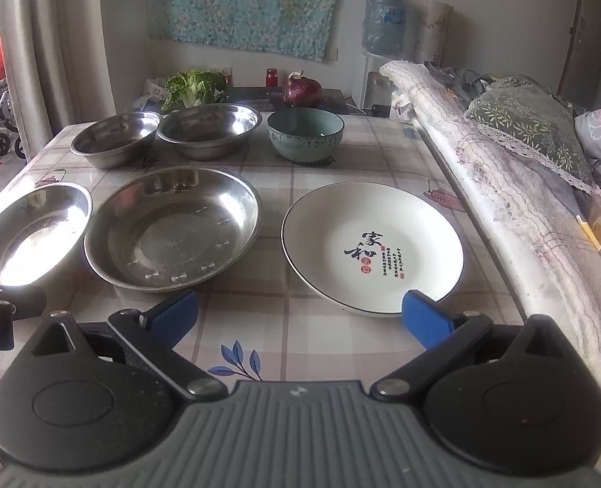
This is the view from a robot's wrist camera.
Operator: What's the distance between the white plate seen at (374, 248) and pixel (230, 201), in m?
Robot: about 0.169 metres
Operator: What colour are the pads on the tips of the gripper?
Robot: Bright blue
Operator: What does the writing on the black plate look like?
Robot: The plate is white rather than black, and it has dark Chinese characters with small red marks.
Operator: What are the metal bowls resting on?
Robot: A table with a checked tablecloth
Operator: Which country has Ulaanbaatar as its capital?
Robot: Ulaanbaatar is the capital of Mongolia.
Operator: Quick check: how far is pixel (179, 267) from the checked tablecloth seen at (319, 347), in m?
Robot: about 0.156 metres
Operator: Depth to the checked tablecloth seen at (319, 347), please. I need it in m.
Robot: about 0.252 metres
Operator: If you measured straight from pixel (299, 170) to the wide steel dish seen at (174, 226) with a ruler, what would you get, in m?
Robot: about 0.192 metres
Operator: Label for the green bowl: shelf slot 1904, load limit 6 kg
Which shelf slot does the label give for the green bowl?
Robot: The label gives shelf slot 1904 for the green bowl.
